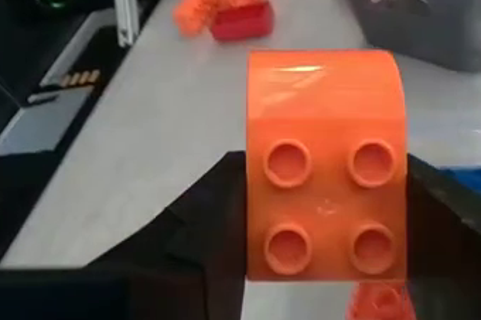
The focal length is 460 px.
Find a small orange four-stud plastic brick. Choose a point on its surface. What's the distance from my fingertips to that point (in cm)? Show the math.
Where the fingertips would meet: pixel (312, 175), depth ≈ 10.9 cm
Small orange four-stud plastic brick: pixel (321, 162), depth ≈ 9.1 cm
Ahead = object depth - fingertip depth = 9.1 - 10.9 = -1.8 cm
Right of the fingertips ≈ 0.0 cm
Down from the fingertips ≈ -0.6 cm
Straight-line distance = sqrt(ahead^2 + right^2 + down^2) = sqrt((-1.8)^2 + 0.0^2 + (-0.6)^2) = 1.9 cm
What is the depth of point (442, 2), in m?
0.30
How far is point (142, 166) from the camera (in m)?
0.40
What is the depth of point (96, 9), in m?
0.68
